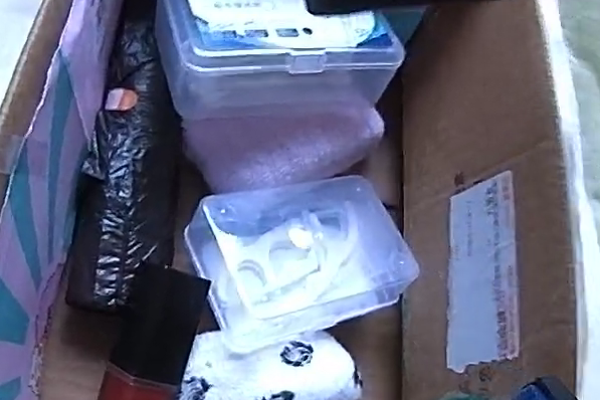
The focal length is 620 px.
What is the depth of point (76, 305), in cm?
22.1
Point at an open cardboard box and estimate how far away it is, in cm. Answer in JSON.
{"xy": [485, 292], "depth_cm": 20.7}
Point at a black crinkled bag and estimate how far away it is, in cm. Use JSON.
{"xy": [129, 182], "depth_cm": 23.1}
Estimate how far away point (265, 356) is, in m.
0.215
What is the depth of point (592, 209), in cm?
29.6
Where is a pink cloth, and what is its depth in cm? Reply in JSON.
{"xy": [284, 152], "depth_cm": 24.5}
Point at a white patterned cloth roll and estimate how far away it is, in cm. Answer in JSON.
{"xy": [264, 393], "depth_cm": 20.8}
